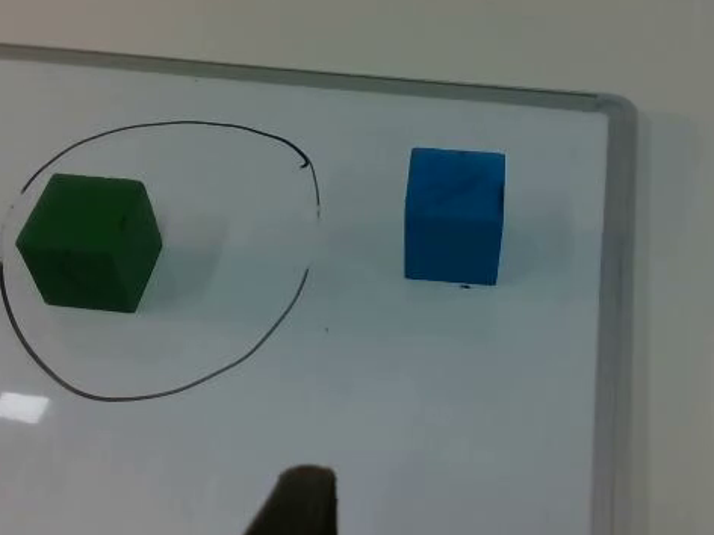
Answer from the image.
**Along the horizontal axis of the image, is the green cube at <90, 242> left or right of the blue cube at <456, 188>?
[A] left
[B] right**
A

**left or right: which way does the green cube at <90, 242> go to reach the whiteboard at <456, 404>?
[A] left
[B] right**
B

**quick one: in the image, would the blue cube at <456, 188> go down or up to get to the whiteboard at <456, 404>?
[A] up
[B] down**
B

**Considering only the image's vertical axis, to reach the whiteboard at <456, 404>, which way does the green cube at <90, 242> need to move?
[A] down
[B] up**
A

